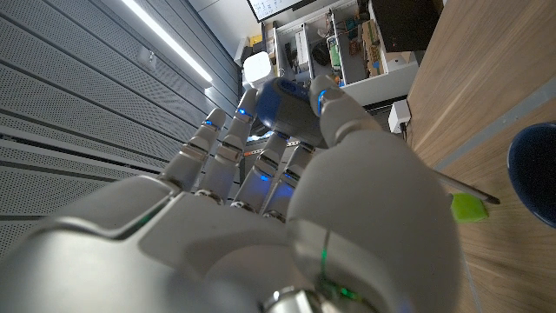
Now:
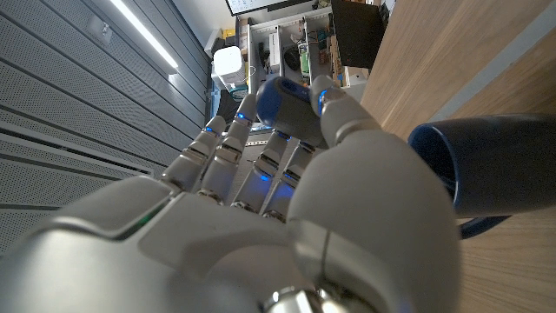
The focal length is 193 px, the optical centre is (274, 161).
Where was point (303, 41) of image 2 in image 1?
[331, 34]
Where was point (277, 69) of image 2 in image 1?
[306, 68]
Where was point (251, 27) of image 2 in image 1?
[277, 30]
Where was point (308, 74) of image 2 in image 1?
[340, 67]
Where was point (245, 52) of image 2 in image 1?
[273, 55]
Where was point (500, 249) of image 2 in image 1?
out of view
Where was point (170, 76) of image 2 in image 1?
[206, 90]
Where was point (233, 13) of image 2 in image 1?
[259, 20]
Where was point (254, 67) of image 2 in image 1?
[283, 69]
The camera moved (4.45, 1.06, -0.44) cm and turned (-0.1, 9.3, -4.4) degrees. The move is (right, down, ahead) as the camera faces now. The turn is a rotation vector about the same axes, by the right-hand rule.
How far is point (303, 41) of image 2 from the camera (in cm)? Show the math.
Same point in image 1: (331, 34)
Lens distortion: small, but non-square pixels can throw off triangulation
Estimated depth ≈ 214.4 cm
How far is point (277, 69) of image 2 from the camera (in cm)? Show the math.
Same point in image 1: (306, 68)
Lens distortion: small, but non-square pixels can throw off triangulation
Estimated depth ≈ 219.3 cm
